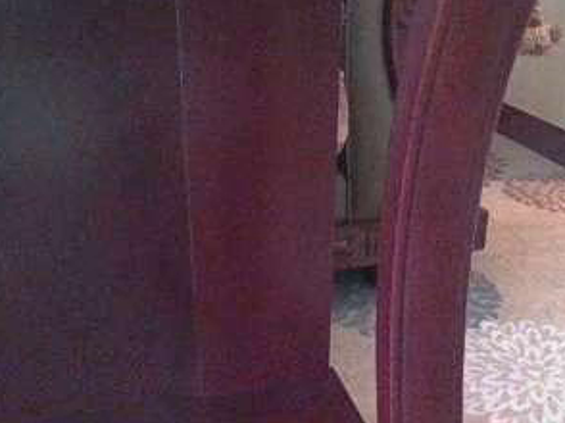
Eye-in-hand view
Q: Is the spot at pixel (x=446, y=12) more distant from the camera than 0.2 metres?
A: yes
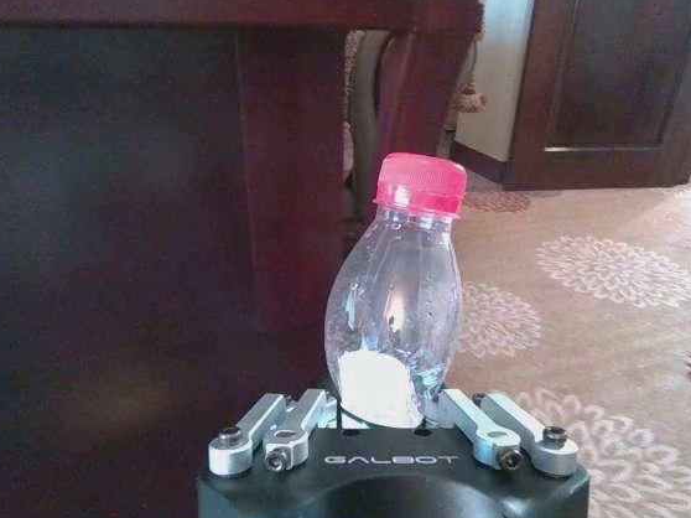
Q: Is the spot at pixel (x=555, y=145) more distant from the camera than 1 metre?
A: yes
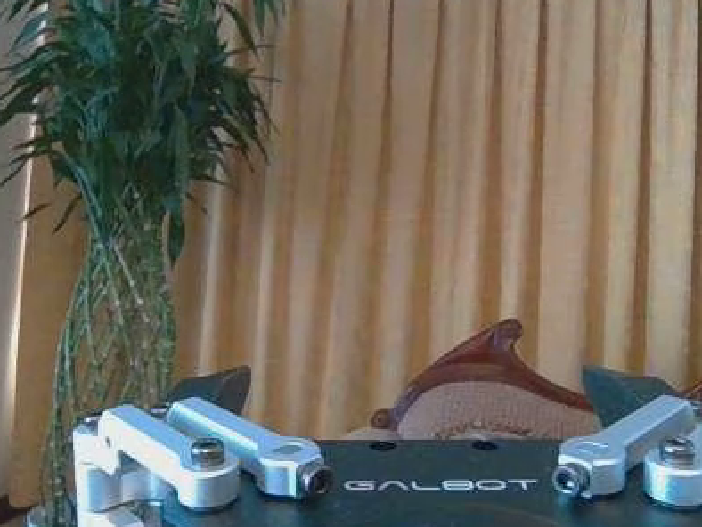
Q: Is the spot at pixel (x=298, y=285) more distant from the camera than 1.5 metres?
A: yes
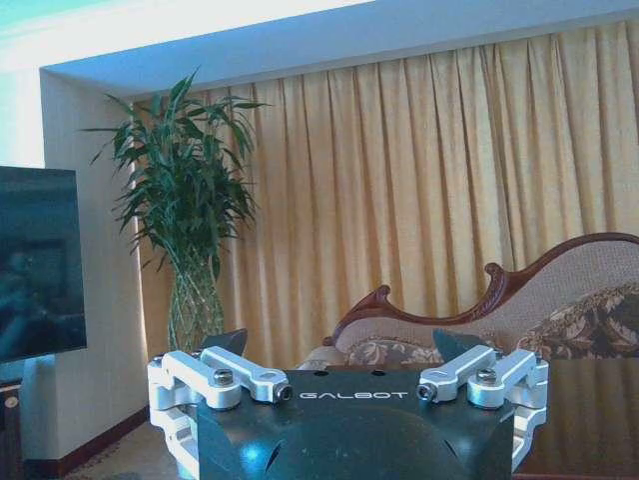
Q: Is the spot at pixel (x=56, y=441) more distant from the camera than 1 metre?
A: yes
